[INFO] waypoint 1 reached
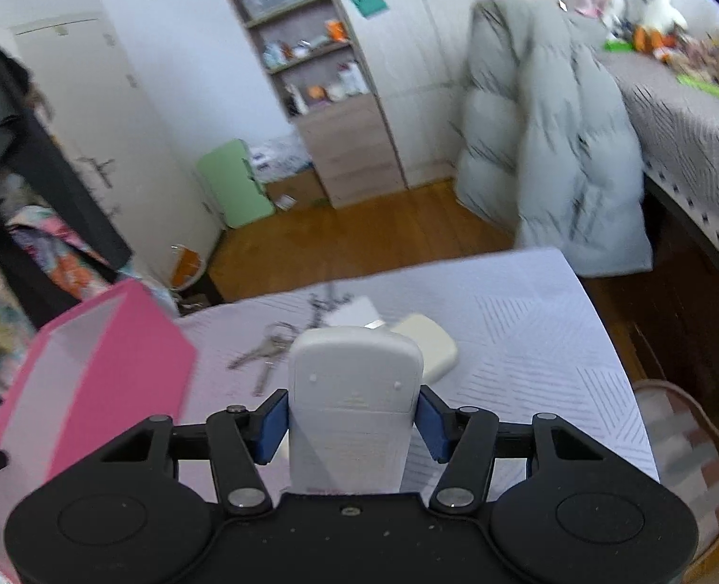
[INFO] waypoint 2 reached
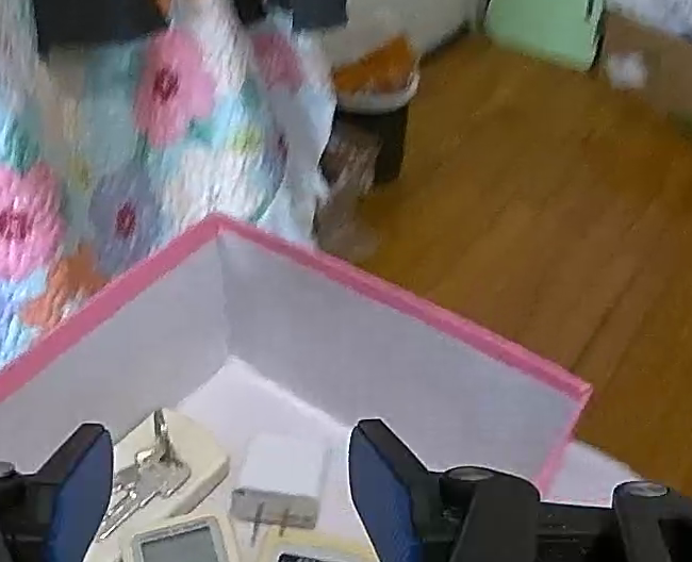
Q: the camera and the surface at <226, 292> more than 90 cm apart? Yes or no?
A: No.
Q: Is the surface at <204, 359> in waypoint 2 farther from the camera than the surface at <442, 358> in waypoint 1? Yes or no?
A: Yes.
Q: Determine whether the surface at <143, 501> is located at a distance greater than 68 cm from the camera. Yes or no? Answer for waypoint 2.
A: No.
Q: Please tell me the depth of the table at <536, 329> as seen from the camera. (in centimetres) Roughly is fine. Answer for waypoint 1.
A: Approx. 24 cm.
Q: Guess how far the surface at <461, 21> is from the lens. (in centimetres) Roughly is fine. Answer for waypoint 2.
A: Approx. 244 cm.
